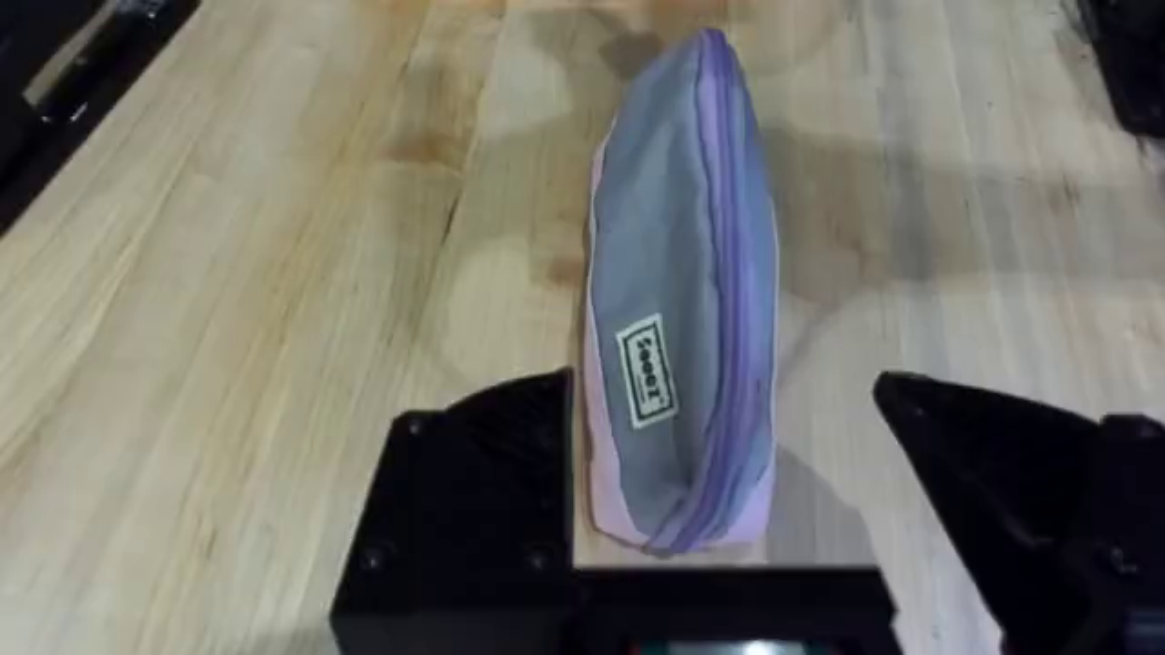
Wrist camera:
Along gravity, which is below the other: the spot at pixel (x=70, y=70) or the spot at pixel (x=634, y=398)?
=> spot at pixel (x=70, y=70)
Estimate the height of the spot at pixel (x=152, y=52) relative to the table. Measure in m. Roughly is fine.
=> 0.00
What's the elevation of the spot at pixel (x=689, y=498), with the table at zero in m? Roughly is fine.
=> 0.07
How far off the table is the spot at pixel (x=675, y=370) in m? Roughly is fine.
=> 0.08
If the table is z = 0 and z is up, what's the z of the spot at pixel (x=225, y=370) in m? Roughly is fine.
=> 0.00
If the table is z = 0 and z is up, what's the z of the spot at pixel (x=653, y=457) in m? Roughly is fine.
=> 0.06
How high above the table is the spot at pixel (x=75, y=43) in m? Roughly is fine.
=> 0.03
